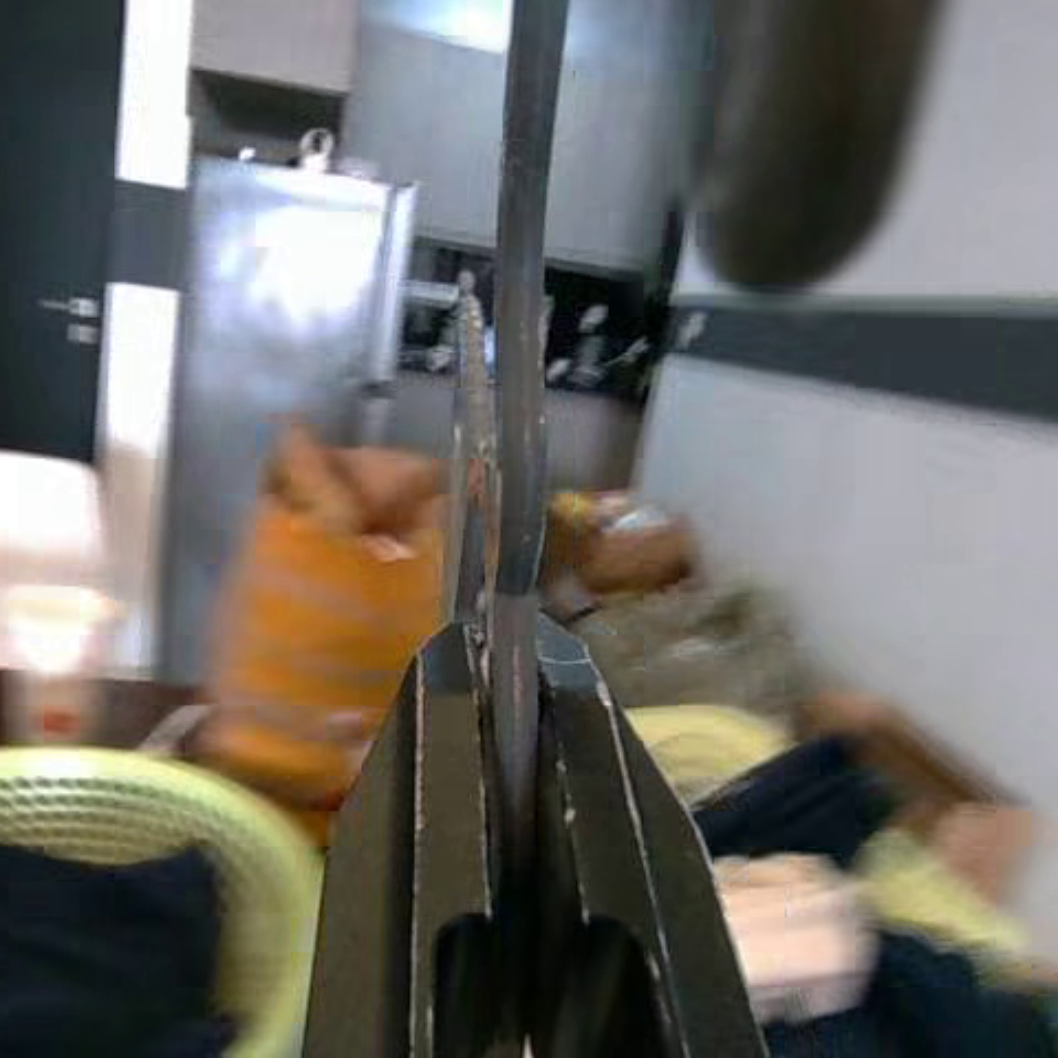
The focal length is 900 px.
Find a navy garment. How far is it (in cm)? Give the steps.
Pixel: (812, 799)
Opposite edges: (767, 761), (818, 853)
Apparent size = √((818 - 767)² + (853 - 761)²) = 105 px
True size ≈ 6.6 cm
Depth = focal length · true size / apparent size = 900 · 6.6 / 105 = 56.6 cm
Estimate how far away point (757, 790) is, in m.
0.59
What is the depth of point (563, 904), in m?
0.07
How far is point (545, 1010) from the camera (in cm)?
7.1
